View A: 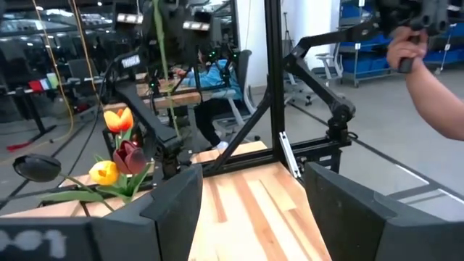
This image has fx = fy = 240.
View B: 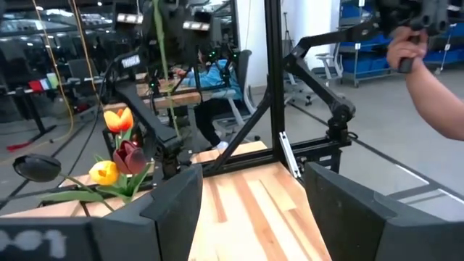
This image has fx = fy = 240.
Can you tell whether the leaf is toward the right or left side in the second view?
left
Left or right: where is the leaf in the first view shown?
left
